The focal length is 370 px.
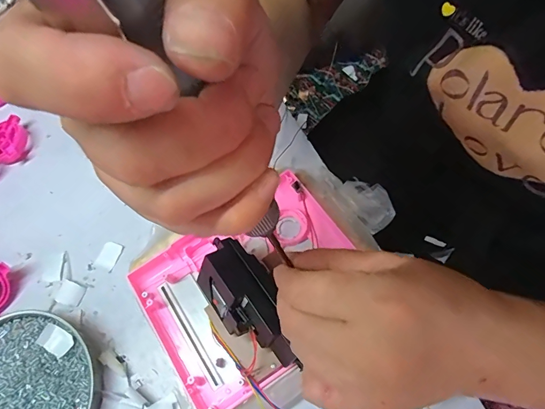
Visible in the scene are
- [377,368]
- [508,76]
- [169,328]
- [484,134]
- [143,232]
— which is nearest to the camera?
[377,368]

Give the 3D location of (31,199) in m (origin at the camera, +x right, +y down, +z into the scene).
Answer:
(-0.261, -0.004, 0.386)

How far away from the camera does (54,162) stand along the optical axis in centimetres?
40.6

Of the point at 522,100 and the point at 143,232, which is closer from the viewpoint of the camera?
the point at 522,100

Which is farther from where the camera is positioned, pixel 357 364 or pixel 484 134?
pixel 484 134

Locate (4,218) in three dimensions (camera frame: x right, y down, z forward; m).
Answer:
(-0.287, 0.016, 0.377)

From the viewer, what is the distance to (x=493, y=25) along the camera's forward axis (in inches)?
8.79

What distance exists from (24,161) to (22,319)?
19.1cm

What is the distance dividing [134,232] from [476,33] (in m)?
0.309

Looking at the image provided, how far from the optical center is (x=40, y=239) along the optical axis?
359 millimetres

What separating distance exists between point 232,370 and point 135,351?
3.86 inches

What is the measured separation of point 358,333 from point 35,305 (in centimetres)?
31.1

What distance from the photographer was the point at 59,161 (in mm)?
407

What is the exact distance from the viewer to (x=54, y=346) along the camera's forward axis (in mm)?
292

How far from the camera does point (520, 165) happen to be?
0.781ft

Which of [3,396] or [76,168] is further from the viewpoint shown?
[76,168]

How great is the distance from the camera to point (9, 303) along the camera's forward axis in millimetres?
328

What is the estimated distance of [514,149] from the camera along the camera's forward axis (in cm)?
23.3

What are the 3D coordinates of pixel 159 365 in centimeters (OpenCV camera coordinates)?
(-9.6, 13.8, 29.3)

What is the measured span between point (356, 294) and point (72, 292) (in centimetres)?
28.6

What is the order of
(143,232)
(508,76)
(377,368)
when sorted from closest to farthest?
(377,368), (508,76), (143,232)

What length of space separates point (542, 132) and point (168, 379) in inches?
12.11

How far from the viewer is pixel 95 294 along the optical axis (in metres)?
0.329
